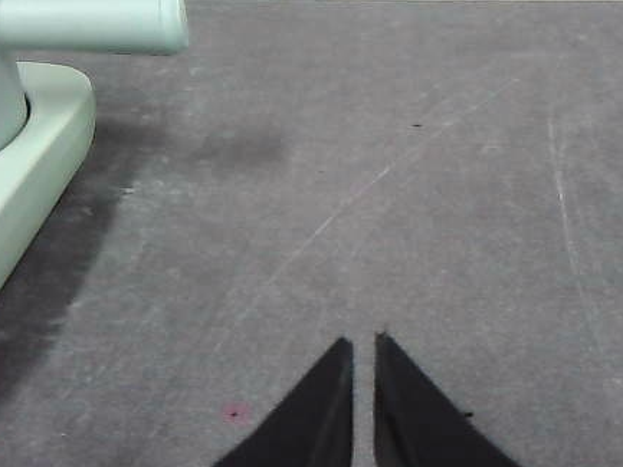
- the spot at 207,243 camera distance: 34 centimetres
- the spot at 199,33 depth from viewpoint: 59 centimetres
- camera depth of the spot at 146,427: 25 centimetres
- the spot at 370,19 depth value: 63 centimetres
- depth to the spot at 335,403: 10 centimetres
- range to the spot at 338,361: 11 centimetres
- the spot at 491,32 camera range: 60 centimetres
